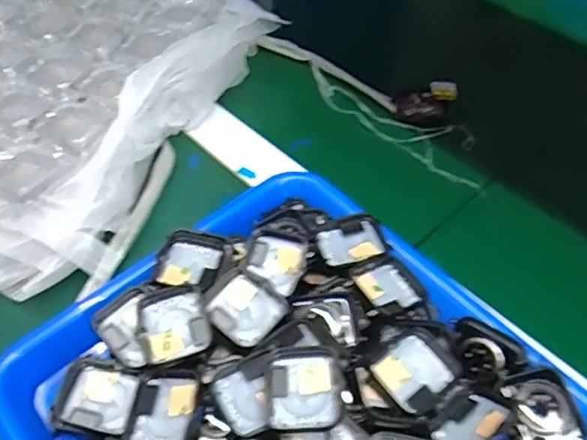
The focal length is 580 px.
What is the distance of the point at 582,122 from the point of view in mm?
517

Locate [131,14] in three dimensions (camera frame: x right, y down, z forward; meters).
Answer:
(-0.137, -0.175, 0.496)

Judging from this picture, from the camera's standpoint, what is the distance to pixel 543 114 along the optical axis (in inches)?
20.65

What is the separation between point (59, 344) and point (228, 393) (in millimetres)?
121

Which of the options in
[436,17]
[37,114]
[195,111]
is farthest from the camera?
[436,17]

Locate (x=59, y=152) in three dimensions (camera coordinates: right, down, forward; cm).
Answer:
(-15.6, -4.5, 38.9)

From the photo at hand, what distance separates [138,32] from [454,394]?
366 mm

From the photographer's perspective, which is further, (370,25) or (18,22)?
(370,25)

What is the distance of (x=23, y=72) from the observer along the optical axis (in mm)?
456

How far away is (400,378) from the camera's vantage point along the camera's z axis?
0.307 metres

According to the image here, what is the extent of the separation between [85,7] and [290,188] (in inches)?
10.24

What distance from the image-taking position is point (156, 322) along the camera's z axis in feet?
1.057

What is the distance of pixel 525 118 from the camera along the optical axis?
0.526 m

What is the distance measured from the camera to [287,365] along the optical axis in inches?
11.82

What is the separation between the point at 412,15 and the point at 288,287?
97.1 centimetres

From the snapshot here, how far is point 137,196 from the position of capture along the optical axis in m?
0.423

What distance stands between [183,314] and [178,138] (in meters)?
0.186

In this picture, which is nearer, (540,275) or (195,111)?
(540,275)

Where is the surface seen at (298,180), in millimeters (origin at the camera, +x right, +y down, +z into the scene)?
(4, -28, 408)

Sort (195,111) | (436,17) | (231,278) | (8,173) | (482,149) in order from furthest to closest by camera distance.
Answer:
1. (436,17)
2. (482,149)
3. (195,111)
4. (8,173)
5. (231,278)

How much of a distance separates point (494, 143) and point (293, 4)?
0.706 metres

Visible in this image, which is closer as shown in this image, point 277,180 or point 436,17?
point 277,180

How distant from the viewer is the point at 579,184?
52.6cm
